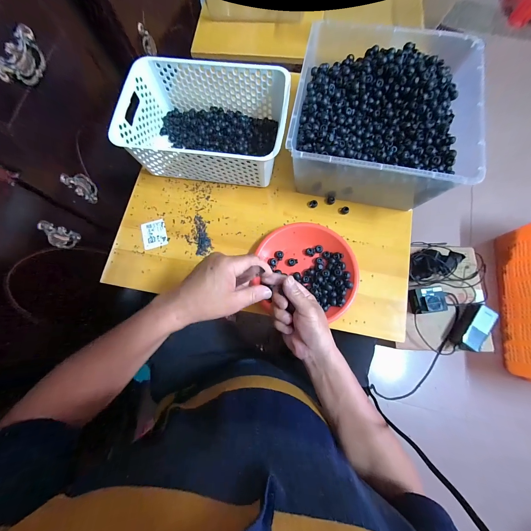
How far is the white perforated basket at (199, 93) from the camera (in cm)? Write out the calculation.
Opposite edges: (110, 121), (286, 121)
Real size ≈ 36.2 cm
Apparent size = 286 − 110 = 176 px
Focal length ≈ 240 px
Distance from the camera = focal length × real size / apparent size = 240 × 36.2 / 176 = 49.4 cm
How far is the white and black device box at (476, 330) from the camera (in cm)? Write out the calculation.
Opposite edges: (483, 303), (460, 349)
Real size ≈ 14.4 cm
Apparent size = √((483 − 460)² + (349 − 303)²) = 51 px
Distance from the camera = focal length × real size / apparent size = 240 × 14.4 / 51 = 67.8 cm
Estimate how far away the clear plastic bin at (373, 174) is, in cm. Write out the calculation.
Opposite edges: (288, 128), (485, 128)
Real size ≈ 38.5 cm
Apparent size = 485 − 288 = 197 px
Distance from the camera = focal length × real size / apparent size = 240 × 38.5 / 197 = 46.9 cm
